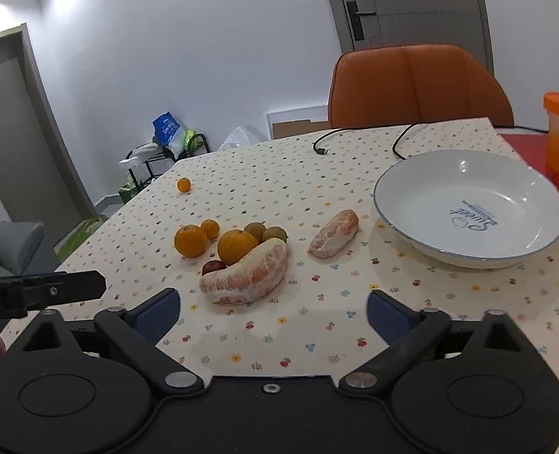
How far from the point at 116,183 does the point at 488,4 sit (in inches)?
118.20

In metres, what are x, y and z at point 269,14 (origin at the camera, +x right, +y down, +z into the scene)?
(-0.051, -1.171, 1.401)

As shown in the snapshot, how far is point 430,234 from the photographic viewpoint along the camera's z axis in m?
0.27

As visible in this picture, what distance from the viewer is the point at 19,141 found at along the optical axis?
1.79 metres

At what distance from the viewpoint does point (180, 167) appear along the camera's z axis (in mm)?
635

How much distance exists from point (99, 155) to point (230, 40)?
1.57 m

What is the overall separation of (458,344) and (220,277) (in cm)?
21.2

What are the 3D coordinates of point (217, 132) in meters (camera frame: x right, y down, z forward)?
(-0.404, -0.612, 1.910)

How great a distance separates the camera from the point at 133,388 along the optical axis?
5.0 centimetres

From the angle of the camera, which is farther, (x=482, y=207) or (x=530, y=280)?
(x=482, y=207)

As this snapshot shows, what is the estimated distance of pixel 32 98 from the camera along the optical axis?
181.9 centimetres

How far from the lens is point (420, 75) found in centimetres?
60.9

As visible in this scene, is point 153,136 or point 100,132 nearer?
point 153,136

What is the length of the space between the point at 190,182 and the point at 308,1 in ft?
4.59

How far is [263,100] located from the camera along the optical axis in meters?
1.72

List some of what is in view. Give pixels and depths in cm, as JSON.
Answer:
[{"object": "big pomelo segment", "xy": [248, 277], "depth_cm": 25.1}]

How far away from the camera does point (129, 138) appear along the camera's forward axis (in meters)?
2.12

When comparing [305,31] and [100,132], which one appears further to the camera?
[100,132]
